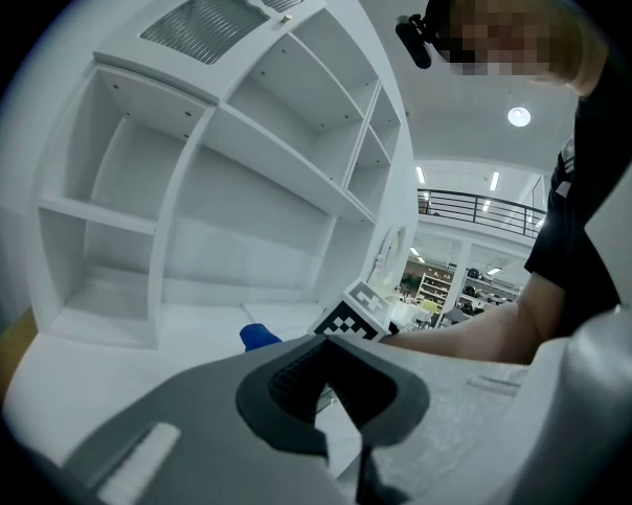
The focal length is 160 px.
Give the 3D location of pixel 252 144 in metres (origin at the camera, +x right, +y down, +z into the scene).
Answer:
(-0.162, -0.273, 0.345)

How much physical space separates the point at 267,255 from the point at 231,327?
0.32 m

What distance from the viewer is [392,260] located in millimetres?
1789

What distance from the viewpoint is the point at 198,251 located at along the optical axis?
1.560 ft

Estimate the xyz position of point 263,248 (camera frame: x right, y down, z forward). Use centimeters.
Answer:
(-22.0, -1.8, 64.3)

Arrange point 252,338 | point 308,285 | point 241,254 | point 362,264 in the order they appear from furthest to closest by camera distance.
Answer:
point 308,285 > point 362,264 > point 241,254 > point 252,338

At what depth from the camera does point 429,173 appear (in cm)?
382.8

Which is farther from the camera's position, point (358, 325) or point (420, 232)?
point (420, 232)

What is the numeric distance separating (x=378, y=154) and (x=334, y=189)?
387mm

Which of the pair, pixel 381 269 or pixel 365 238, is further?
pixel 381 269

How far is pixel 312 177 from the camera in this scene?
0.45 m

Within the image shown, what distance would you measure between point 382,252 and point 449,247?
3.65 metres

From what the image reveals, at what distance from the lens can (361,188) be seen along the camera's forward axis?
0.78 meters

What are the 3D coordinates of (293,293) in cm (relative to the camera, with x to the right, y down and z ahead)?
(-11.3, 20.3, 76.9)

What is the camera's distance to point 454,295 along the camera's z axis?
9.381ft

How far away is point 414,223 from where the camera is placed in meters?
2.10

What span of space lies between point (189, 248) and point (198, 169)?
255mm

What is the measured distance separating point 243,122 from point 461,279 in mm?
4432

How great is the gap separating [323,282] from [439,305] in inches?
192.35

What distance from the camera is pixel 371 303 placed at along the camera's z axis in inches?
6.82

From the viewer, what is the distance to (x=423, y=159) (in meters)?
3.59

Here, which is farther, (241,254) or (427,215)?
(427,215)

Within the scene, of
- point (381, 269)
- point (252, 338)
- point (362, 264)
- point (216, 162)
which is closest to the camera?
point (252, 338)
